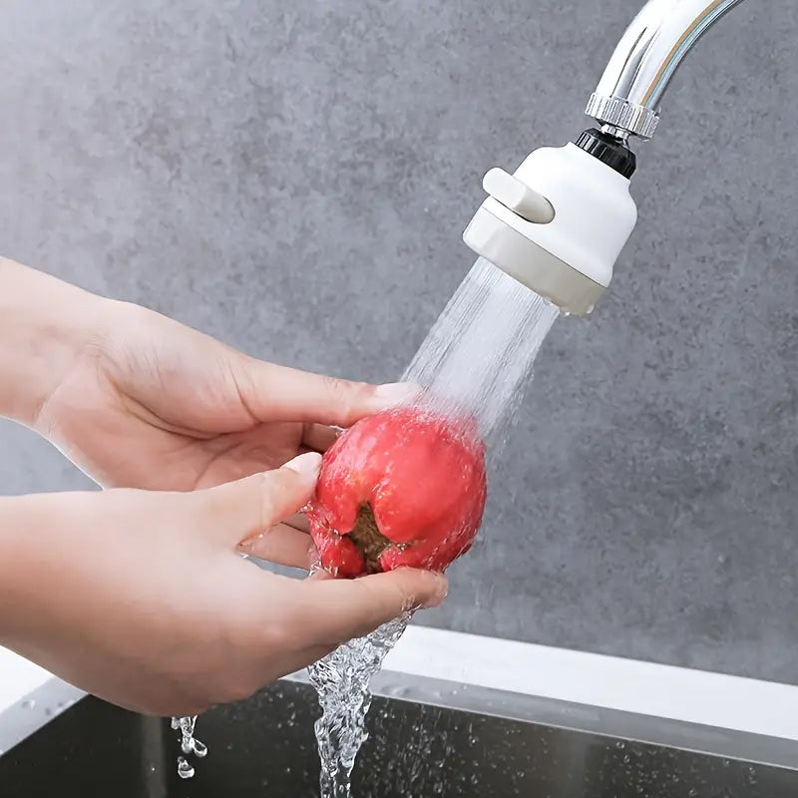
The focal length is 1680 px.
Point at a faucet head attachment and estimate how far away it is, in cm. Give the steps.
Location: (561, 219)
Edge pixels: (515, 277), (620, 140)
Size in pixels = √((620 - 515)² + (277 - 140)²) = 173 px
Physical size ≈ 5.9 cm
Depth = focal length × physical size / size in pixels = 1680 × 5.9 / 173 = 57.3 cm
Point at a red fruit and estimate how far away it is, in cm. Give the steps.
Location: (399, 494)
Edge pixels: (319, 552), (479, 438)
Size in pixels = √((479 - 319)² + (552 - 438)²) = 196 px
Physical size ≈ 7.5 cm
Depth = focal length × physical size / size in pixels = 1680 × 7.5 / 196 = 64.3 cm
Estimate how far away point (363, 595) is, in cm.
60.1
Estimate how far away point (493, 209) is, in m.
0.567
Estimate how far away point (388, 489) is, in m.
0.635
